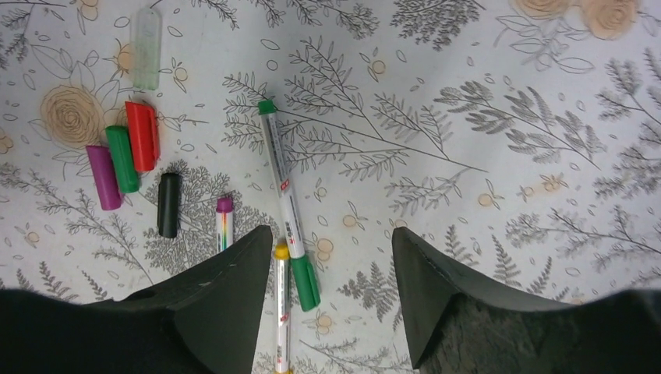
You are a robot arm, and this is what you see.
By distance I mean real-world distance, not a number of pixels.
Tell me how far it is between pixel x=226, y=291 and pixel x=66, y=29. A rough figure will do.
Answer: approximately 20 cm
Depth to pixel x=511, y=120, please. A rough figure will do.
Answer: approximately 20 cm
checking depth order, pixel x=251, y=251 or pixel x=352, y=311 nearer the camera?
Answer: pixel x=251, y=251
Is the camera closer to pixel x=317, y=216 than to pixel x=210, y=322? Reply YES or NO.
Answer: NO
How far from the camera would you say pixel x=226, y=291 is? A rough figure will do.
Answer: approximately 9 cm
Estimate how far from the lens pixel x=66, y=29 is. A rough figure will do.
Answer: approximately 19 cm
